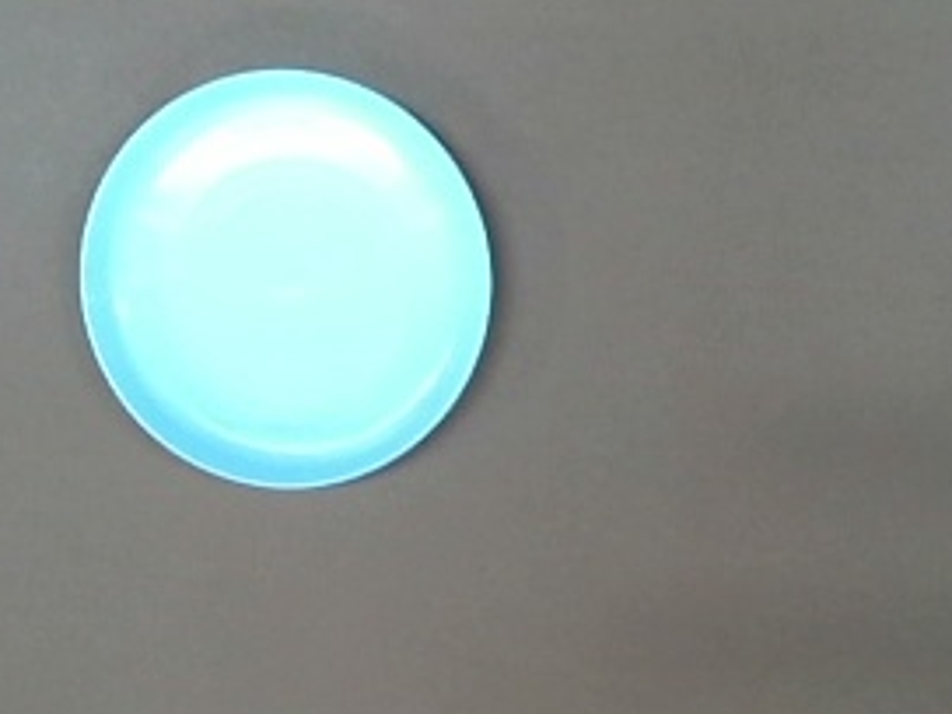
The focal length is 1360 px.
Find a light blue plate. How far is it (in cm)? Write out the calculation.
Location: (288, 281)
Opposite edges: (287, 71), (287, 488)
Apparent size = 488 - 71 = 417 px
Actual size ≈ 18.5 cm
Depth = focal length × actual size / apparent size = 1360 × 18.5 / 417 = 60.3 cm
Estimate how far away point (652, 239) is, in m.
0.612
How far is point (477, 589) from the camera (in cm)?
64.4
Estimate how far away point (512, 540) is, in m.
0.639
